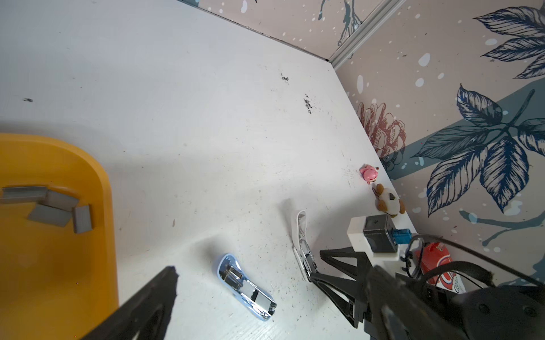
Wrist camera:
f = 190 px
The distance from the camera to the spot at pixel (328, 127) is 0.552 m.
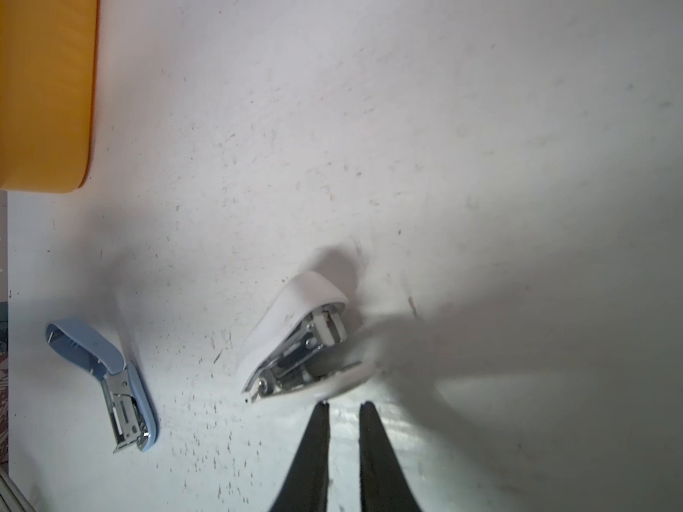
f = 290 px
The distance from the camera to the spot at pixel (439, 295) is 0.097 m.
